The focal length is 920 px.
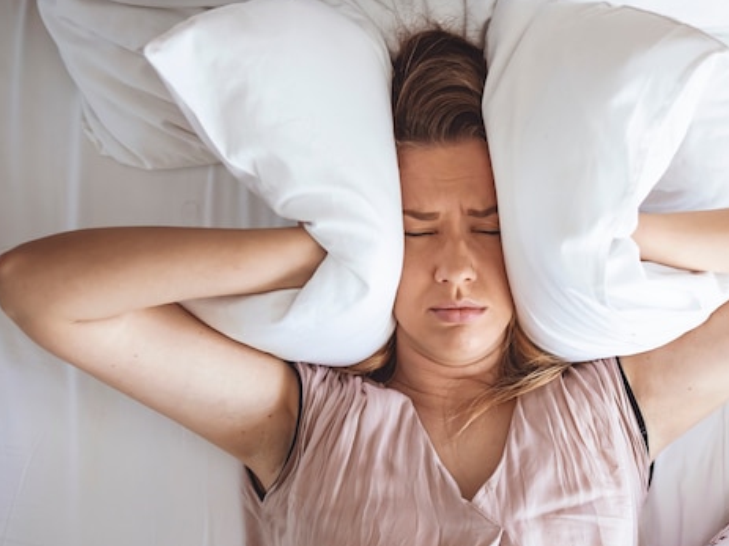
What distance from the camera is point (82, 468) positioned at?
1.42 meters

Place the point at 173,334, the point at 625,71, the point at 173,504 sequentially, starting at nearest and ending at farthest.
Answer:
the point at 625,71, the point at 173,334, the point at 173,504

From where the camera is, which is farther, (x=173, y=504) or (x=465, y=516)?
(x=173, y=504)

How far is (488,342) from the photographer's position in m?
1.13

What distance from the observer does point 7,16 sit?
4.77 feet

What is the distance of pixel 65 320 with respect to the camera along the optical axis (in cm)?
110

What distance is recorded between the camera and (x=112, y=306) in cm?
109

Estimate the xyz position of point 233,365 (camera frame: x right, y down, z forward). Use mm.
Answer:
(-164, 118, 1195)

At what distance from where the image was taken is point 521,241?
1049 millimetres

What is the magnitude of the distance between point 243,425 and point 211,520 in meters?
0.23

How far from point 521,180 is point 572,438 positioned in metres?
0.37

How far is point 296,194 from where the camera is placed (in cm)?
106

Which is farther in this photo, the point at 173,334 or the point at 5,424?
the point at 5,424

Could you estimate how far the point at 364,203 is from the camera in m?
1.05

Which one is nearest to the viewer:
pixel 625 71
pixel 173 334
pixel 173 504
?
pixel 625 71

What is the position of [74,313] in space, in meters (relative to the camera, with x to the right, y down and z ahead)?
(-0.33, 0.05, 1.09)

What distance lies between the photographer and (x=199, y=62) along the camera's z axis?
106 cm

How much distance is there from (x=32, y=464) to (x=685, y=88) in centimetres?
107

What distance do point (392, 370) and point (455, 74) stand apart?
42cm

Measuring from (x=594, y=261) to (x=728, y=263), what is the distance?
0.21m

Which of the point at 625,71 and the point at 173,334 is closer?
the point at 625,71

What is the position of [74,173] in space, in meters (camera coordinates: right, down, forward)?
(-0.43, -0.15, 1.42)

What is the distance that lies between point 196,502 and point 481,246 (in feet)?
1.99
